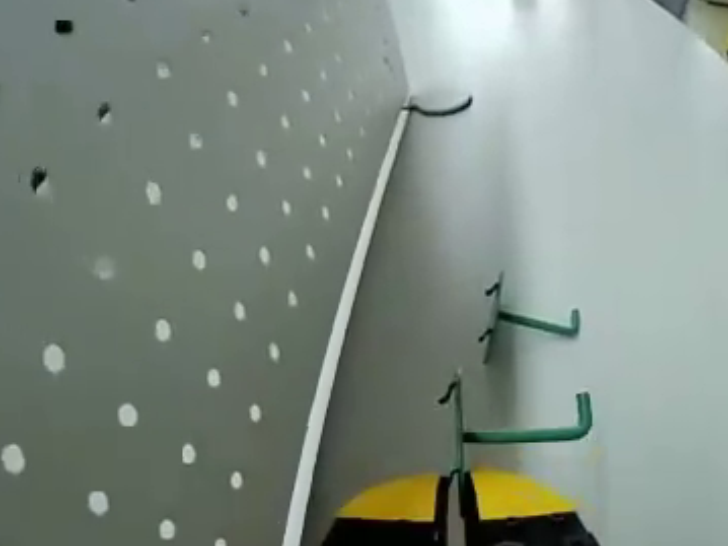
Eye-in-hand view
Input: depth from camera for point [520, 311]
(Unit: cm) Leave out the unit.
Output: 19.8
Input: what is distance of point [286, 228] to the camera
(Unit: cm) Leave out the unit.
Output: 17.7
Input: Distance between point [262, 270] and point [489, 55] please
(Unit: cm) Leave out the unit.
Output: 39.0
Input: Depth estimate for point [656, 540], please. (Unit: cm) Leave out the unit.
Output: 10.9
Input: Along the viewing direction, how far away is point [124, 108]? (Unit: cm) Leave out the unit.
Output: 9.5
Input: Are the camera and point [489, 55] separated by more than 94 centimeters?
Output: nope
